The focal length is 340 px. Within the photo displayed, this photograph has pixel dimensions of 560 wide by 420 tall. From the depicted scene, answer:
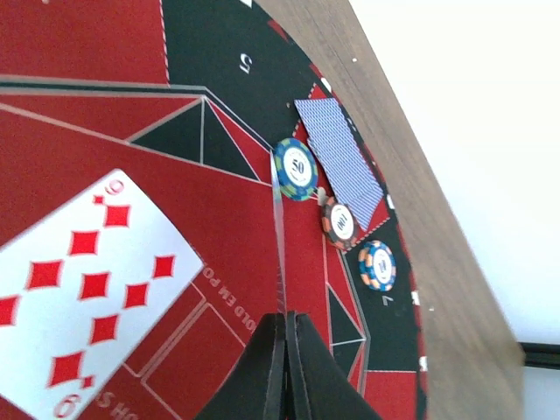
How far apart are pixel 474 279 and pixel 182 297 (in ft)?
1.466

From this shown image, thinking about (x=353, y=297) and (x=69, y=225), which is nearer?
(x=69, y=225)

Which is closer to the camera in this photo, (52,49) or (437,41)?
(52,49)

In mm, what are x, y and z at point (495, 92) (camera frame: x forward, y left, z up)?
(378, -244, 132)

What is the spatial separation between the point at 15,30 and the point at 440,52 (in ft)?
1.291

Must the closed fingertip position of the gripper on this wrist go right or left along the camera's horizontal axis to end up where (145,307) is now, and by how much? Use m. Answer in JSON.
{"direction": "left", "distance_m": 0.059}

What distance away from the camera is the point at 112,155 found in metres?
0.153

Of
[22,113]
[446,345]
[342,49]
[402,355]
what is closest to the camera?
[22,113]

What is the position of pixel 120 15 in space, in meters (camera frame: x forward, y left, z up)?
(0.170, 0.079, 0.098)

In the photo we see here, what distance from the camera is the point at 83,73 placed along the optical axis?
5.96 inches

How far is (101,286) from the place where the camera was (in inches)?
5.40

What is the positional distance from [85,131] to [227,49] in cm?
11.3

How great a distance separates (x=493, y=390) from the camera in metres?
0.433

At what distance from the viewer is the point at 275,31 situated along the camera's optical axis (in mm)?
260

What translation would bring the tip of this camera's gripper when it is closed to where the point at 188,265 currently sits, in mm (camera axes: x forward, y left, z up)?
(72, 45, 7)

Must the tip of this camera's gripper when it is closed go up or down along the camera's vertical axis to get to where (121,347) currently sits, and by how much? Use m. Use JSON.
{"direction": "down", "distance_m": 0.021}

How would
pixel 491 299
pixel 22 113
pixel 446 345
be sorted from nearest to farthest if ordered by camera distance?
pixel 22 113 → pixel 446 345 → pixel 491 299

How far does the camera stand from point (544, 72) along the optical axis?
0.347 meters

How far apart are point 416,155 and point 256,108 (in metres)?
0.263

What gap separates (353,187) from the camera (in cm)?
27.3

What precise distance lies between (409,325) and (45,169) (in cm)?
30.1

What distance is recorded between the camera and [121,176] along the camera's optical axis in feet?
0.503

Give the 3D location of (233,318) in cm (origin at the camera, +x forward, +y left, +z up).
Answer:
(18.0, 2.4, -5.8)

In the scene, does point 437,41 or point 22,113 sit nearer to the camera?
point 22,113

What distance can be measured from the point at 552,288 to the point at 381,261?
1.287ft

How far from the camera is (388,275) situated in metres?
0.282

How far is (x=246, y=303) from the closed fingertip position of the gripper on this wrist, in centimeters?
9.7
